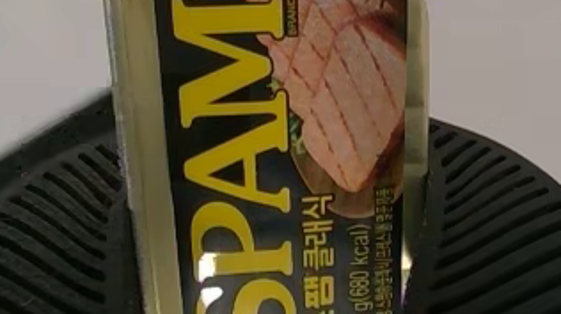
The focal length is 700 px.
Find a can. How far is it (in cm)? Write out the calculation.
Pixel: (268, 27)
Opposite edges: (123, 160), (427, 135)
Apparent size = √((427 - 123)² + (160 - 135)²) = 305 px
Real size ≈ 4.4 cm
Distance = focal length × real size / apparent size = 700 × 4.4 / 305 = 10.1 cm
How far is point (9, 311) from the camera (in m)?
0.08
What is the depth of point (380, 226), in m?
0.11
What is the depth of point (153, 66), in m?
0.10
